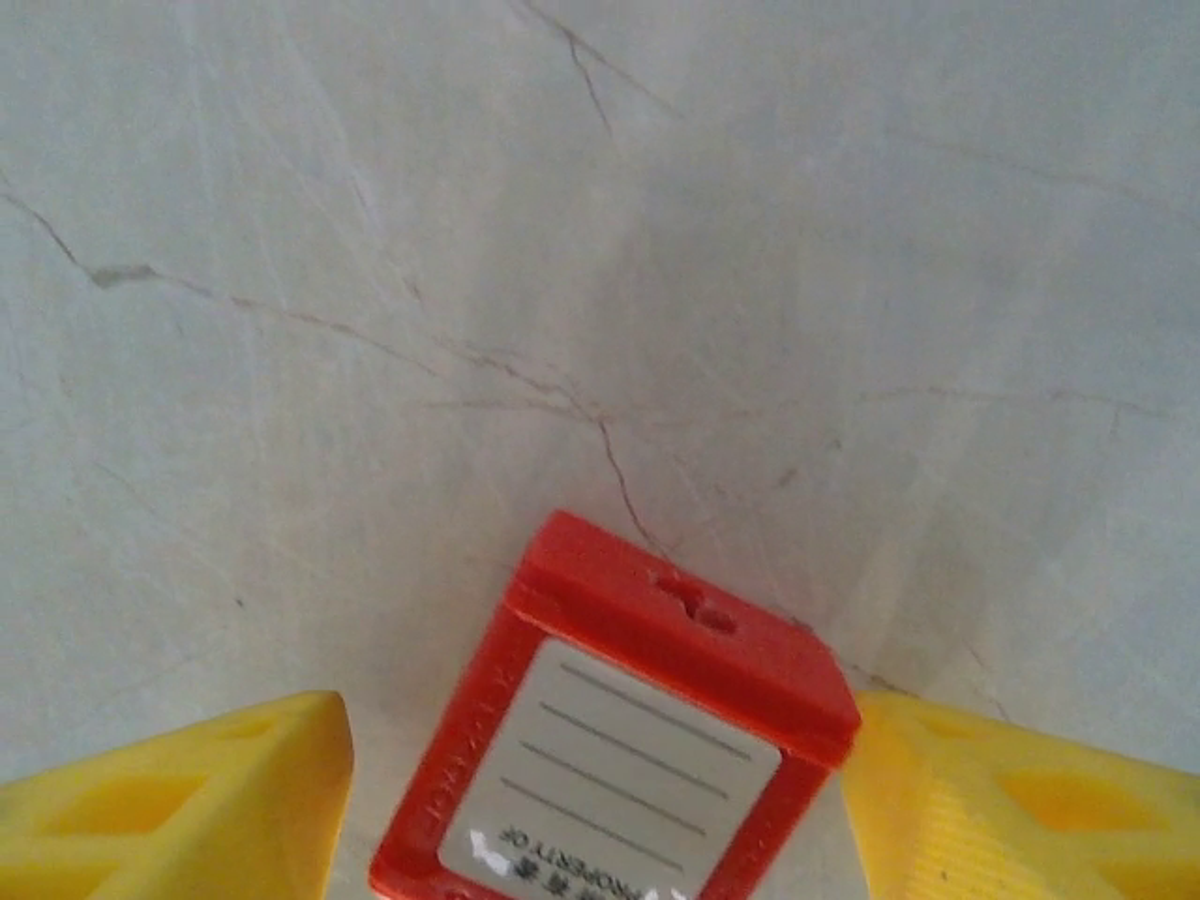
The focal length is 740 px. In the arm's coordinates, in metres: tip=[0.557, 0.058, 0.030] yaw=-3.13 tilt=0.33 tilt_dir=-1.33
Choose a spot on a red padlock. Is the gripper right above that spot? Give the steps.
Red padlock: pixel (657, 647)
Where the gripper would land: (595, 731)
Gap right in the image ≈ 0.007 m
Gap up in the image ≈ 0.019 m
Image right, in the arm's axes = (cos(yaw), sin(yaw)) = (cos(-3.13), sin(-3.13)) = (-1.000, -0.012)
Image up, in the arm's axes = (-sin(yaw), cos(yaw)) = (0.012, -1.000)
Move = gap right × image right + gap up × image up = 0.007 × (-1.000, -0.012) + 0.019 × (0.012, -1.000) = (-0.007, -0.019) m
Target = tip + move = (0.557, 0.058) + (-0.007, -0.019) = (0.550, 0.039) m
Length of the move = √((-0.007)² + (-0.019)²) = 0.02025 m
Lined up (within 0.02 m)? 0.02025 ≥ 0.02, so no
